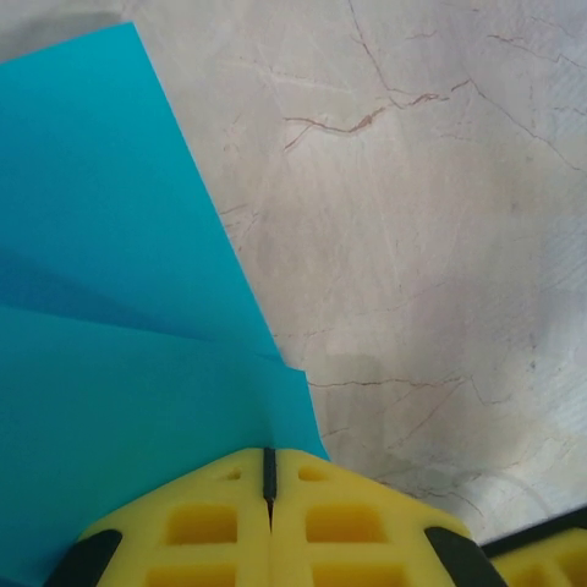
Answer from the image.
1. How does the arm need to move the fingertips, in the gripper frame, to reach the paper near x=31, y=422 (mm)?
The paper near x=31, y=422 is 32 millimeters left, 30 millimeters up and 19 millimeters back.
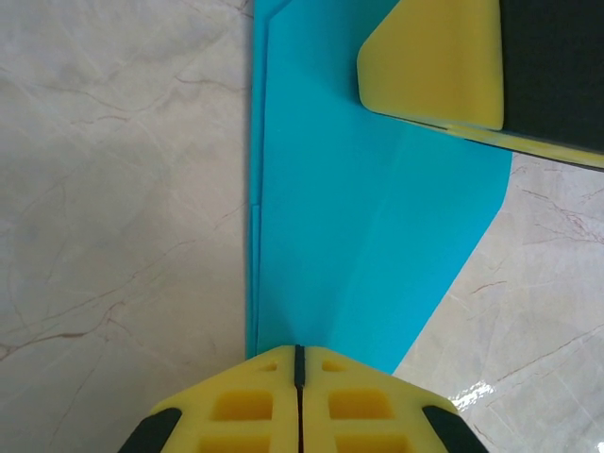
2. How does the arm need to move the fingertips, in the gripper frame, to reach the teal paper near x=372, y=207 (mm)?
The teal paper near x=372, y=207 is 20 millimeters right, 33 millimeters up and 26 millimeters forward.
